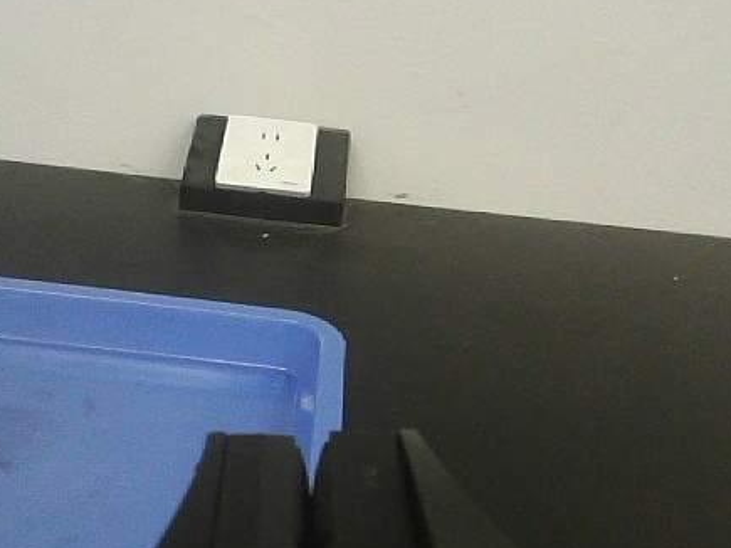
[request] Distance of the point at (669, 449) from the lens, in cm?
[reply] 48.2 centimeters
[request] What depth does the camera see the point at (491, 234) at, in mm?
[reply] 766 millimeters
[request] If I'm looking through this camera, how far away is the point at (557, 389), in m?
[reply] 0.526 meters
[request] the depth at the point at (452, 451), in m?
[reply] 0.453 meters
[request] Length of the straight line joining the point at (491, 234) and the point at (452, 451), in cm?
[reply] 34.6 centimeters
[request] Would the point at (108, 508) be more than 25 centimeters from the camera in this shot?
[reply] yes
